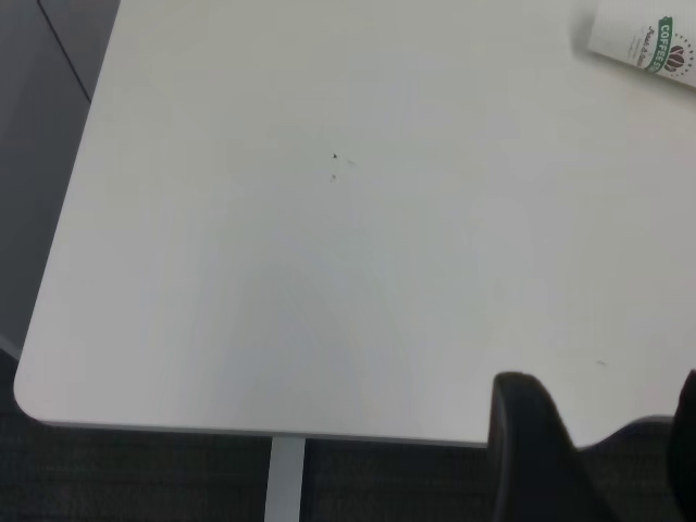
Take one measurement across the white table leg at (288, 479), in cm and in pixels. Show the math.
Actual size ~ 6.1 cm
Edges: (268, 478), (302, 481)
Size in pixels = sqrt((302 - 268)**2 + (481 - 478)**2) = 34 px
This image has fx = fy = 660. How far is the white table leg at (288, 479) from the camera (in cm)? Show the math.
Distance from the camera = focal length * actual size / size in pixels = 660 * 6.1 / 34 = 118.4 cm
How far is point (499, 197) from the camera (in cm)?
55.6
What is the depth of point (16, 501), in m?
1.212
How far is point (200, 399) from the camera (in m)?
0.479
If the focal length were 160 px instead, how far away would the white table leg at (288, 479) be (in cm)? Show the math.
Distance from the camera = focal length * actual size / size in pixels = 160 * 6.1 / 34 = 28.7 cm
